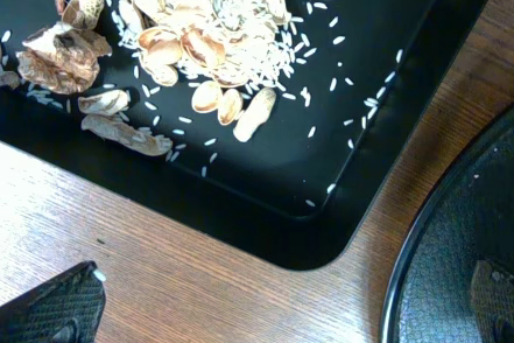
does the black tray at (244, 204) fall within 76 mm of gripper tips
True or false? false
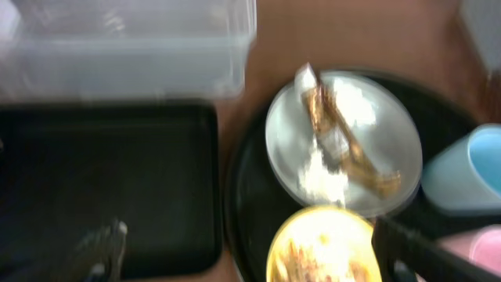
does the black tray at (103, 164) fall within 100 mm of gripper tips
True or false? false
